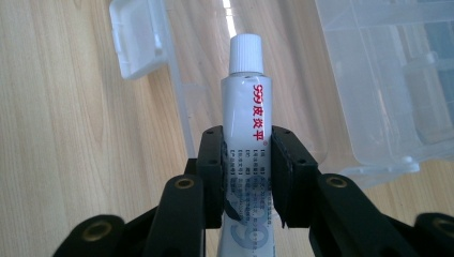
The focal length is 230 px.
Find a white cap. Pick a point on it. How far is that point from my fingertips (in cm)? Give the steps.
Where the fingertips would meet: pixel (244, 142), depth ≈ 11.2 cm
White cap: pixel (246, 53), depth ≈ 9.8 cm
Forward = object depth - fingertip depth = 9.8 - 11.2 = -1.4 cm
Right of the fingertips ≈ 0.0 cm
Down from the fingertips ≈ -3.8 cm
Distance = √(forward² + right² + down²) = √((-1.4)² + 0.0² + (-3.8)²) = 4.0 cm
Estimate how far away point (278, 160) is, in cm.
8.4
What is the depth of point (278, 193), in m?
0.084
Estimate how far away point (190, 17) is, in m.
0.269
